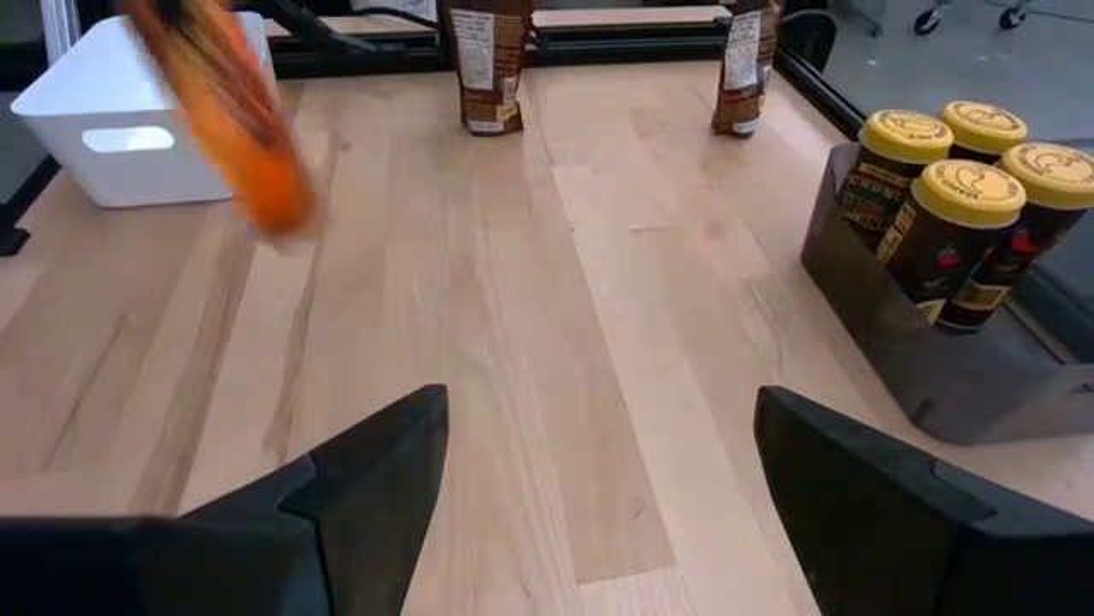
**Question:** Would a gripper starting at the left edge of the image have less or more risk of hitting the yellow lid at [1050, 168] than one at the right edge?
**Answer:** less

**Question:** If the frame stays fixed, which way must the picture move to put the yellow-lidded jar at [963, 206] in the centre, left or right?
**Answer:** left

